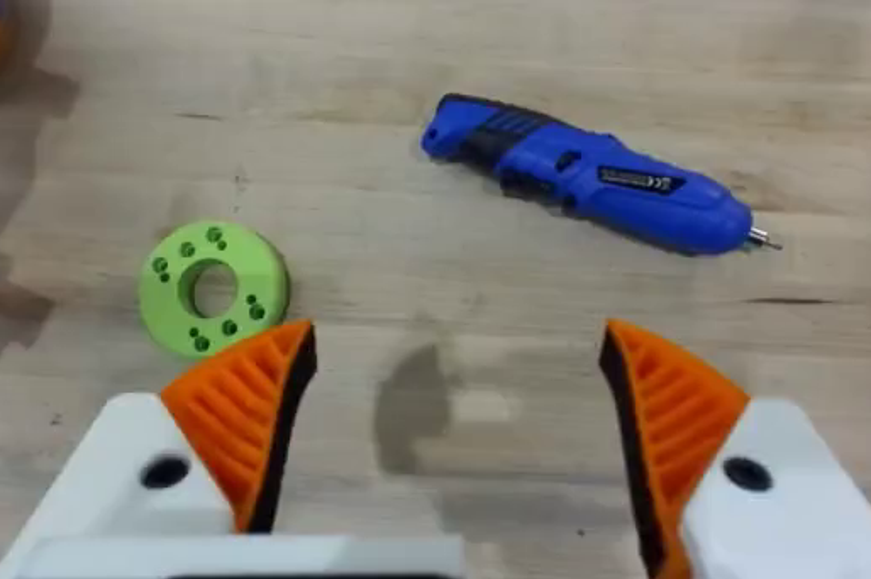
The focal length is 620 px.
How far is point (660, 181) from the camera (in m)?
0.36
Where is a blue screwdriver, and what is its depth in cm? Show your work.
Position in the image: (593, 170)
Edges: (433, 115), (767, 240)
Size in pixels = √((767 − 433)² + (240 − 115)²) = 357 px
Physical size ≈ 22.9 cm
Depth = focal length × physical size / size in pixels = 620 × 22.9 / 357 = 39.8 cm
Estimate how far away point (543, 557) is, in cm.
37.7
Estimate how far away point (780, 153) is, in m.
0.41
